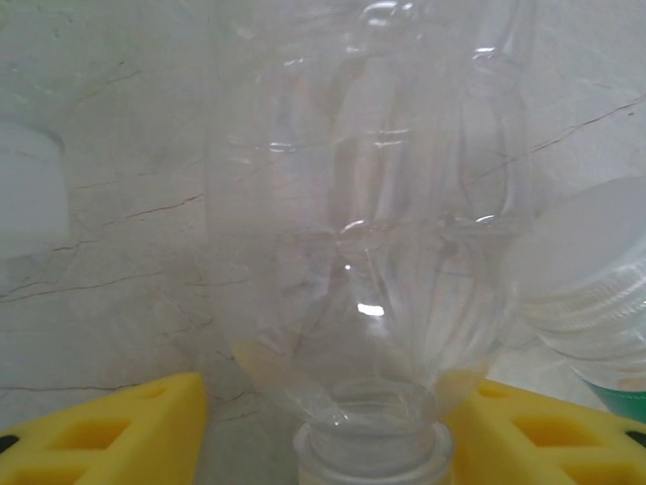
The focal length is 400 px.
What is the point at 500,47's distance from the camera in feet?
0.402

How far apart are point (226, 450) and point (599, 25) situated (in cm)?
17.3

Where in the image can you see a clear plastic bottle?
(363, 222)

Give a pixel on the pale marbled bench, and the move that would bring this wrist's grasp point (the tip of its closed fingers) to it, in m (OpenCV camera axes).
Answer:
[111,253], offset (-0.050, -0.033, 0.001)

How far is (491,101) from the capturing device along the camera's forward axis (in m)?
0.120

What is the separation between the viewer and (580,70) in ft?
0.421

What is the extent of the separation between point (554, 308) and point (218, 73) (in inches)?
3.83

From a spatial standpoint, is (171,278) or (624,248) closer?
(624,248)

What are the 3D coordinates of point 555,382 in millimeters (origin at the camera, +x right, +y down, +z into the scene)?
(71, 41, 116)

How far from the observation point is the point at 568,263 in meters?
0.081

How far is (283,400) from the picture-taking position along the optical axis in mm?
99

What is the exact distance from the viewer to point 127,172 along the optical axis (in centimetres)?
9.6

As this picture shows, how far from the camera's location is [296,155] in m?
0.105

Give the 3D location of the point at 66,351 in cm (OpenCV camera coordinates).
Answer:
(-5.8, 2.5, 9.0)

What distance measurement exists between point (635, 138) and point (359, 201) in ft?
0.330

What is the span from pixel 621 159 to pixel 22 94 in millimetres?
174

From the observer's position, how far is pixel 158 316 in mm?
95

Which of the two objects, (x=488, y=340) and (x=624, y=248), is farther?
(x=488, y=340)
